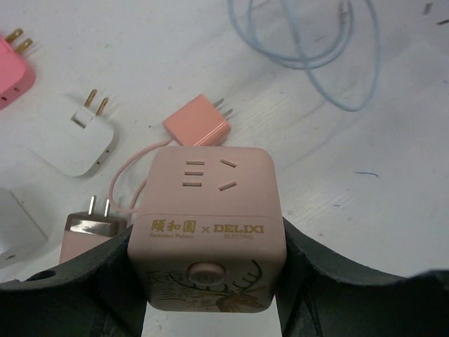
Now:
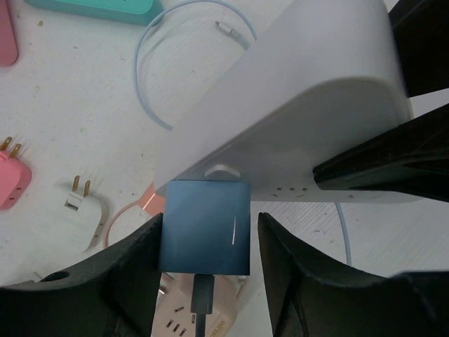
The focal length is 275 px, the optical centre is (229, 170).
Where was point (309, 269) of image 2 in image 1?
on the gripper
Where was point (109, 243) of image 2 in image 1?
[109, 176]
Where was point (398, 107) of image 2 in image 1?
moved
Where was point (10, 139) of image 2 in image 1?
[20, 32]
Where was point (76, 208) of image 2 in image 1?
[84, 126]
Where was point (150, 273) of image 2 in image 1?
on the gripper
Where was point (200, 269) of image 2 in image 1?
moved
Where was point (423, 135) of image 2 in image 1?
moved
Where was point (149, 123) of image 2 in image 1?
[185, 57]
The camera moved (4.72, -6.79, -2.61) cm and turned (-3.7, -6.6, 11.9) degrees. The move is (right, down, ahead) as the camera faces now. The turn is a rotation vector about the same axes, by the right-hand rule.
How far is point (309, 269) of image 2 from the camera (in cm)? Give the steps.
Same point in image 1: it moves with the camera, so can't triangulate
Estimated depth ≈ 7.3 cm
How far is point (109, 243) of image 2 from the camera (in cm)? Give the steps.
Same point in image 1: (109, 176)
Lens distortion: small
Without the rotation = (109, 176) rotated by (3.7, 6.6, -11.9) degrees = (147, 179)
Parallax in y = 179 - 243 = -64 px
Pixels from centre = 179 - 170 = 9 px
Depth = (focal length · move down - pixels from centre · move ahead) / parallax = (275 · (-6.79) - 9 · (-2.61)) / (-64) = (-1867.25 - (-23.49)) / (-64) = -1843.76 / (-64) = 28.8 cm
